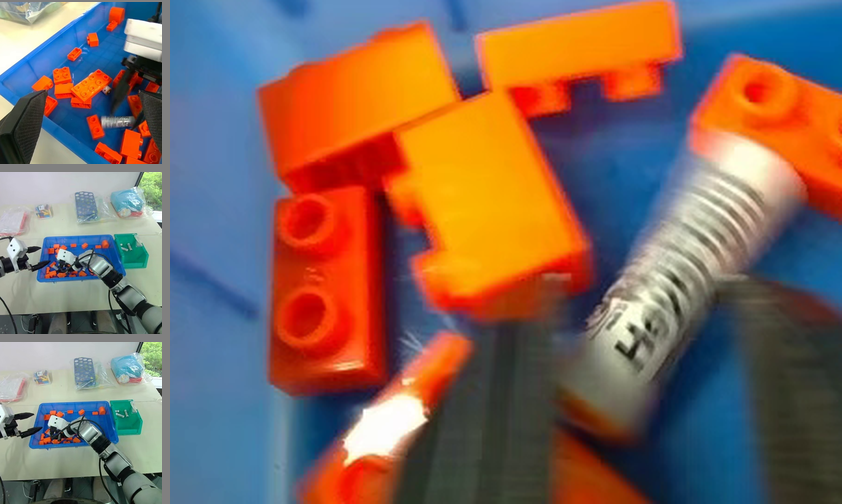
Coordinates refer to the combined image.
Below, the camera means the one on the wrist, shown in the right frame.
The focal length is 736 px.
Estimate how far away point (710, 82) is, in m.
0.136
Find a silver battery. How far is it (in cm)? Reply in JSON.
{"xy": [670, 294], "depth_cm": 11.0}
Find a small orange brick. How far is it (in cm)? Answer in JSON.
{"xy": [803, 136], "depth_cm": 12.1}
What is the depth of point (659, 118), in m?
0.135
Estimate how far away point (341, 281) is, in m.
0.119
